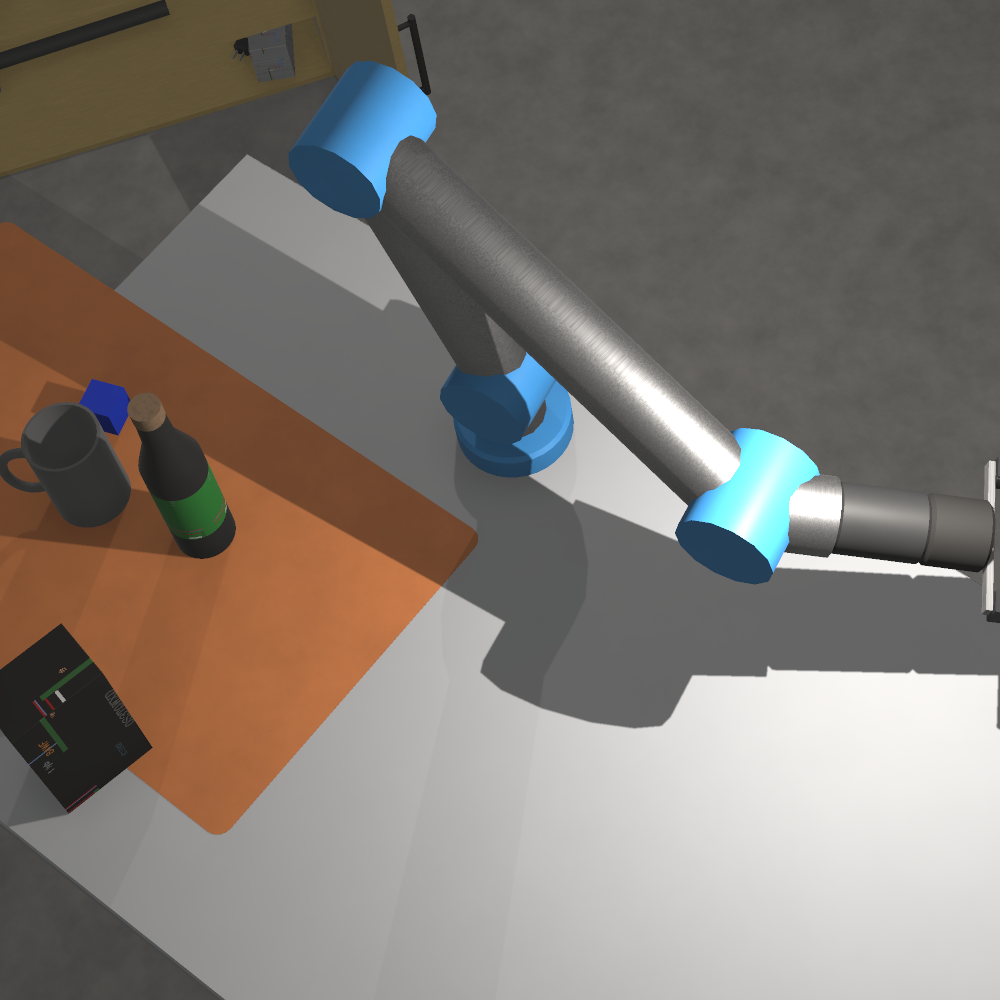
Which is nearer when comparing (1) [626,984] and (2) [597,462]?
(1) [626,984]

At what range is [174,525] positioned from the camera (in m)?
1.963

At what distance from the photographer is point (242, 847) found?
1.867 m

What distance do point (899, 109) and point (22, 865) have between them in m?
1.709

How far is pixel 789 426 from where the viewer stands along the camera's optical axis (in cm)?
295.8

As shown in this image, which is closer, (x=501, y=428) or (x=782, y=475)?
(x=782, y=475)

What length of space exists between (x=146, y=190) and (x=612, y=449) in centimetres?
150.2

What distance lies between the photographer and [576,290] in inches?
67.46

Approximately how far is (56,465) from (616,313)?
122.1 centimetres

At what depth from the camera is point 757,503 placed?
5.497ft

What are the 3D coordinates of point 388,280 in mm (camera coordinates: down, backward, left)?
(-226, -2153, 115)

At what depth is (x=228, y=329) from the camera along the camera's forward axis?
2.145 meters

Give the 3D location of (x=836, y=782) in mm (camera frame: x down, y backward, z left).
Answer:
(248, -1835, -295)

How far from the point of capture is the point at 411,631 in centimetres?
195.3

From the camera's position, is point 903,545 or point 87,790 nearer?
point 903,545

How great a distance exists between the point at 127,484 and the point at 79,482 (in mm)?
83

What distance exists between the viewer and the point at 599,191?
10.488ft

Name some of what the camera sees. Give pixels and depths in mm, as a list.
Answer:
- cube [107, 405]: 2072 mm
- bottle [181, 482]: 1895 mm
